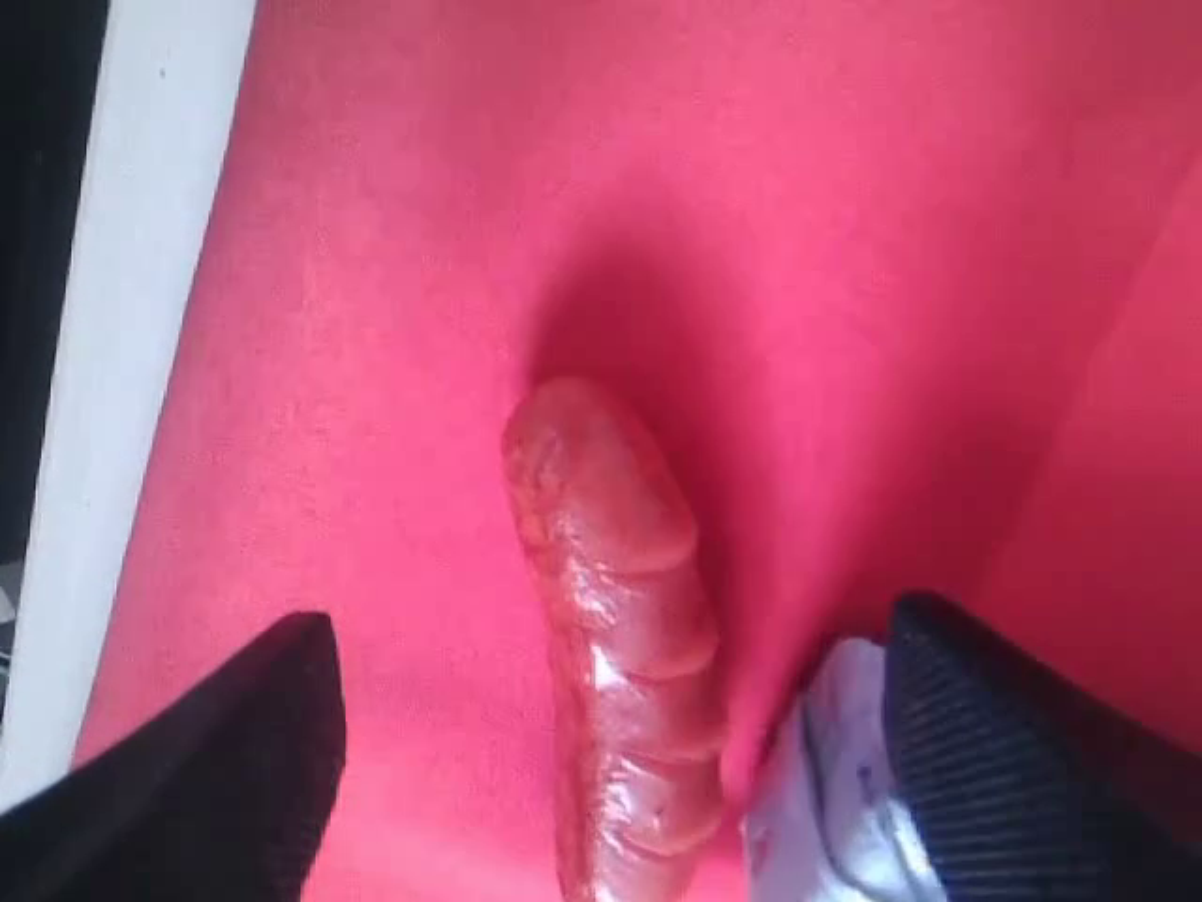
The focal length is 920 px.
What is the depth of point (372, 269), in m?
0.151
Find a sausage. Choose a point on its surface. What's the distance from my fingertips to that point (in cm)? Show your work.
Where the fingertips would meet: pixel (609, 675), depth ≈ 12.0 cm
Sausage: pixel (611, 639), depth ≈ 13.8 cm
Ahead = object depth - fingertip depth = 13.8 - 12.0 = 1.8 cm
Right of the fingertips ≈ 0.0 cm
Down from the fingertips ≈ 0.0 cm
Distance = √(ahead² + right² + down²) = √(1.8² + 0.0² + 0.0²) = 1.8 cm
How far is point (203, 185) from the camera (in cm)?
15.3
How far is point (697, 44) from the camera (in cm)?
13.7
